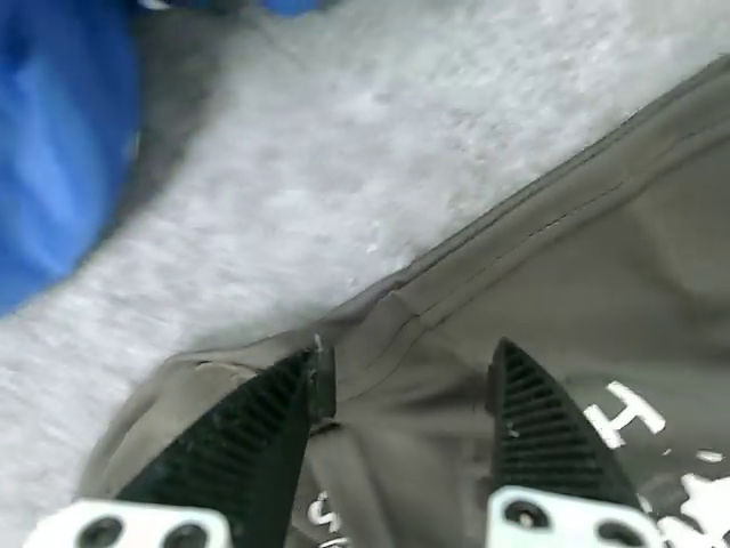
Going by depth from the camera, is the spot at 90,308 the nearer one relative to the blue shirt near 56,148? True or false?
False.
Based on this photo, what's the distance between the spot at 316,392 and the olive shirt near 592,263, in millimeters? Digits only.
91
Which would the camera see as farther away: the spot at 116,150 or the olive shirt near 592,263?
olive shirt near 592,263
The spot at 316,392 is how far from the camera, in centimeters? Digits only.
11.9
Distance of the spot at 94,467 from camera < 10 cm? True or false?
False.
